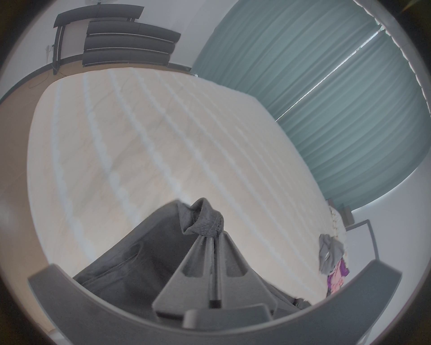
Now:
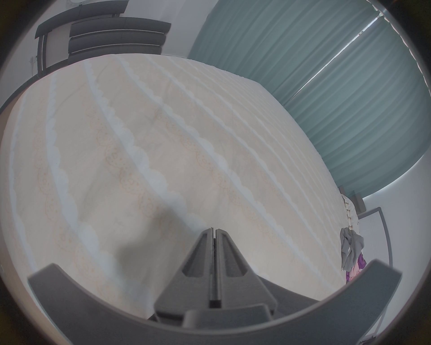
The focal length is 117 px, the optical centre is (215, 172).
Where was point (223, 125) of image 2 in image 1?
[205, 131]
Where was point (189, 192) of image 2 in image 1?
[174, 166]
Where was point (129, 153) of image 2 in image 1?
[144, 141]
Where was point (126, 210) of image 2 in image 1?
[138, 169]
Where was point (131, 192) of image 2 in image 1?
[143, 160]
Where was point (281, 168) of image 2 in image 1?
[251, 166]
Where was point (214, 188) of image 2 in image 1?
[190, 167]
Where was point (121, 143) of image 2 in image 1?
[139, 135]
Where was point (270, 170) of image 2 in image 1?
[238, 165]
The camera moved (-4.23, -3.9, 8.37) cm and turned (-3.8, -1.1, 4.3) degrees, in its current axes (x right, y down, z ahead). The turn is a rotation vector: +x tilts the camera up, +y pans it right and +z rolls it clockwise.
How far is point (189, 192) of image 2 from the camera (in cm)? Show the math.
Match in image 1: (174, 166)
Lens distortion: small
Corrected for the turn = (174, 166) rotated by (3.8, 1.1, -4.3) degrees = (176, 161)
Disparity in y = 161 - 192 = -31 px
Pixels from centre = 161 - 172 = -11 px
Depth = (focal length · move down - pixels from centre · move ahead) / disparity = (117 · (-3.9) - (-11) · 8.37) / (-31) = (-456.3 - (-92.07)) / (-31) = -364.23 / (-31) = 11.7 cm
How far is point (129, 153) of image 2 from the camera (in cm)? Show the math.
Match in image 1: (144, 141)
Lens distortion: too large to triangulate
Depth ≈ 9.9 cm
